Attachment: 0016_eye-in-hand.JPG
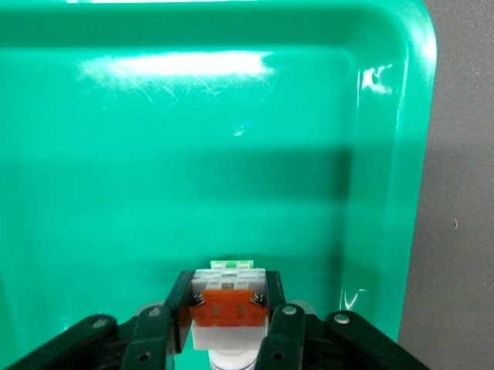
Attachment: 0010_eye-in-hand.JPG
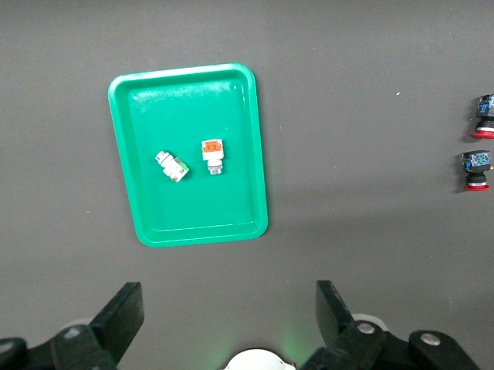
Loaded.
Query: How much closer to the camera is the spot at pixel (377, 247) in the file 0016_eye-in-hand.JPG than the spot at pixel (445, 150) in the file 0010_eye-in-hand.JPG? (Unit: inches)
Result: 17.0 inches
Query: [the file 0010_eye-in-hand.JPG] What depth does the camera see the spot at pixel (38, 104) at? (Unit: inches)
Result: about 22.0 inches
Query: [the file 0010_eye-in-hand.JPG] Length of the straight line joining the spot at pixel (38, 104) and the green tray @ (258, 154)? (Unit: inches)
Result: about 16.7 inches
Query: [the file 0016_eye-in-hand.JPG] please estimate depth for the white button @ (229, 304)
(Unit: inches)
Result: about 5.3 inches
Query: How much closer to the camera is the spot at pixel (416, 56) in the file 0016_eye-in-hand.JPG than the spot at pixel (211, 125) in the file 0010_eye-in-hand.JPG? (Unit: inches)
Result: 17.5 inches
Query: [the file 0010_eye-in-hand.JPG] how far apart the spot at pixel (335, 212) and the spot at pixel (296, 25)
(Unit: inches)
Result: about 14.2 inches
